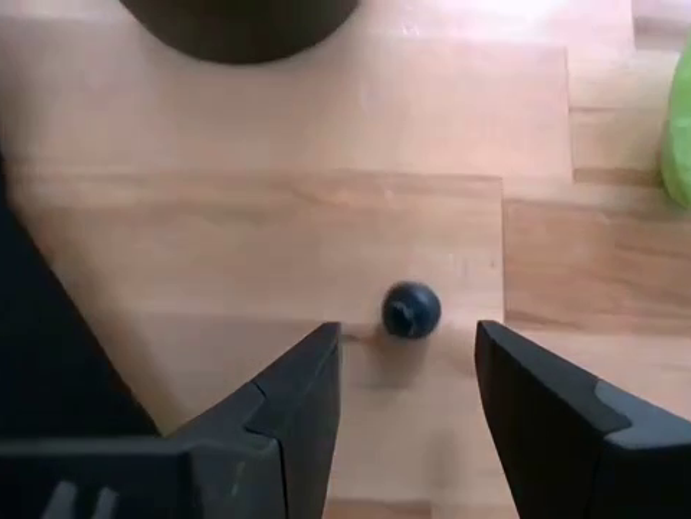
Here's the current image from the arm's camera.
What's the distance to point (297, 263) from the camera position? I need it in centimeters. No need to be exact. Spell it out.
Thirteen centimetres
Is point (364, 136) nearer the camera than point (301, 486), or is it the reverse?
Point (301, 486)
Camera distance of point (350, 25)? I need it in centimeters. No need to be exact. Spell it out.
Fifteen centimetres
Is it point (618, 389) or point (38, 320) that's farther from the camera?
Point (38, 320)
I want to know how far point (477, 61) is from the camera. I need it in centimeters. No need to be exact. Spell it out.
Fourteen centimetres
